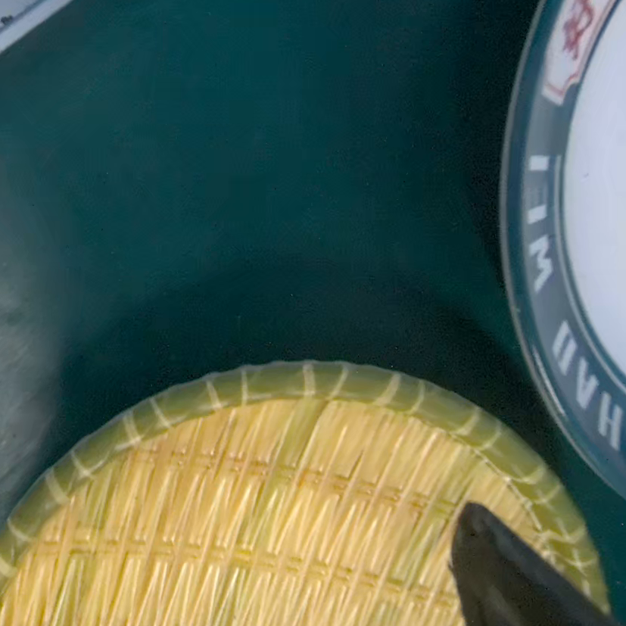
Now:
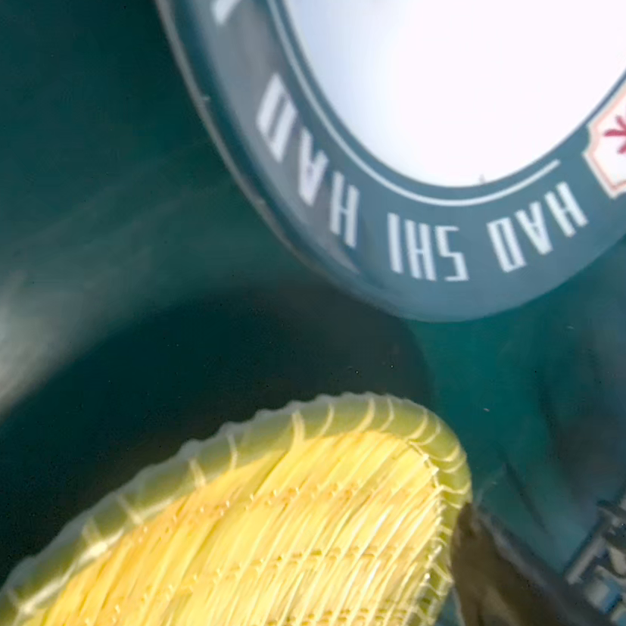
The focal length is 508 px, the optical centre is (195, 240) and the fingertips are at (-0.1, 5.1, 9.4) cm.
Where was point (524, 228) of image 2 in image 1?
out of view
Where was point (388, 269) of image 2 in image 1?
out of view
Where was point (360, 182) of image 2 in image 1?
[625, 405]
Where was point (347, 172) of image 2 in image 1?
[614, 395]
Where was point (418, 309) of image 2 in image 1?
out of view
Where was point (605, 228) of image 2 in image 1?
out of view
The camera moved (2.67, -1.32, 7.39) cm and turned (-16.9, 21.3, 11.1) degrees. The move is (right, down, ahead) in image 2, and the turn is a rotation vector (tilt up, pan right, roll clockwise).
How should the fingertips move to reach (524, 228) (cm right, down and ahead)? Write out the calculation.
Same point in image 1: out of view, so can't triangulate
Depth ≈ 12.9 cm
Right of the camera = (x − centre x) × depth ÷ focal length = (524 − 195) × 12.9 ÷ 508 = 8.4 cm
Down from the camera = (y − centre y) × depth ÷ focal length = (228 − 240) × 12.9 ÷ 508 = -0.3 cm
From the fingertips = (right, down, depth) − fingertips = (8.4, -0.3, 12.9) − (-0.1, 5.1, 9.4) = (8.5, -5.4, 3.5) cm
If I closed now, would that point be between the fingertips? no
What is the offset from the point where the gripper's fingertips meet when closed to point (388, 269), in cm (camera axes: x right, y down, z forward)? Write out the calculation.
Same point in image 1: out of view, so can't triangulate
Depth ≈ 10.2 cm
Right of the camera = (x − centre x) × depth ÷ focal length = (388 − 195) × 10.2 ÷ 508 = 3.9 cm
Down from the camera = (y − centre y) × depth ÷ focal length = (269 − 240) × 10.2 ÷ 508 = 0.6 cm
From the fingertips = (right, down, depth) − fingertips = (3.9, 0.6, 10.2) − (-0.1, 5.1, 9.4) = (4.0, -4.5, 0.8) cm
If I closed now, would that point be between the fingertips? no
